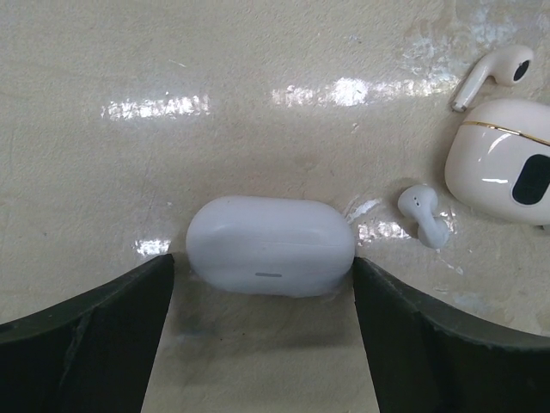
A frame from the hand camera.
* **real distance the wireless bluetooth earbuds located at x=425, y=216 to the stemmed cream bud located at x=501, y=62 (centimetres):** 7
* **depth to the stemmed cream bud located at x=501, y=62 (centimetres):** 13
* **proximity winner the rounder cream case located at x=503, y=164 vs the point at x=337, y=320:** rounder cream case located at x=503, y=164
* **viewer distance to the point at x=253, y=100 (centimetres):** 14
